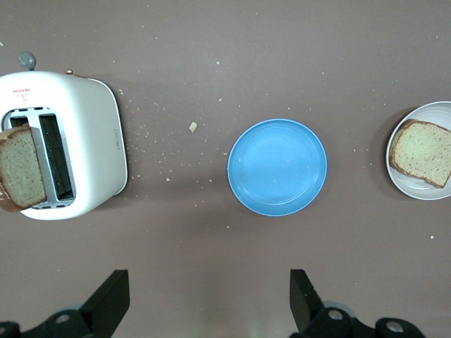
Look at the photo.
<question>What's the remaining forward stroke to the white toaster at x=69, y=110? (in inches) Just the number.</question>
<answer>9.2</answer>
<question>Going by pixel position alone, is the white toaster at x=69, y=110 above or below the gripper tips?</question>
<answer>above</answer>
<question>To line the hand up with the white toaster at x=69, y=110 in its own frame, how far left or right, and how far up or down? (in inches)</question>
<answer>left: 8.5, up: 5.1</answer>
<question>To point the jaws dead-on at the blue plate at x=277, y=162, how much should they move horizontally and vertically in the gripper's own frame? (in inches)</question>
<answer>right: 4.4, up: 1.9</answer>
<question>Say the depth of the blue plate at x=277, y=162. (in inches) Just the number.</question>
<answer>22.1</answer>
